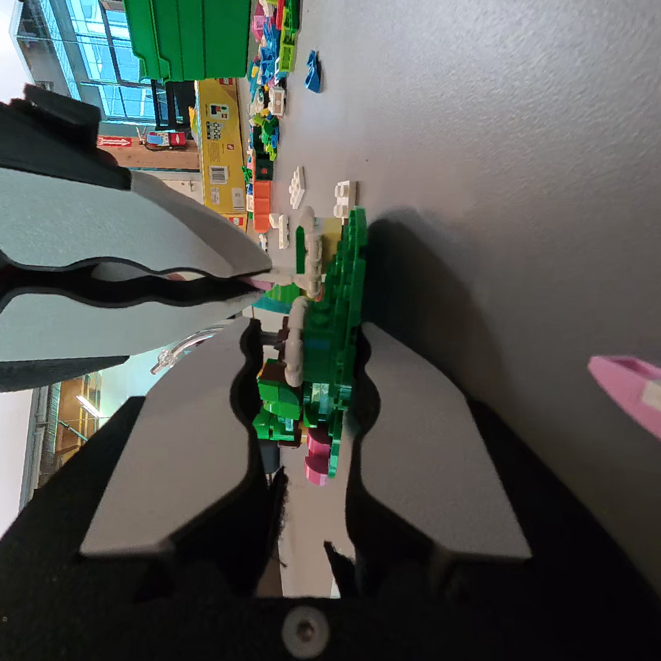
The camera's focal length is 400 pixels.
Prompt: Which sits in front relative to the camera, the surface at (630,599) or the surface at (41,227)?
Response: the surface at (630,599)

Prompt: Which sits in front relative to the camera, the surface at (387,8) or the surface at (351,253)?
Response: the surface at (351,253)

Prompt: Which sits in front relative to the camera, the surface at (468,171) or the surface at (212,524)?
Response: the surface at (212,524)

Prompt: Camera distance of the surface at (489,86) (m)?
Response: 0.095 m

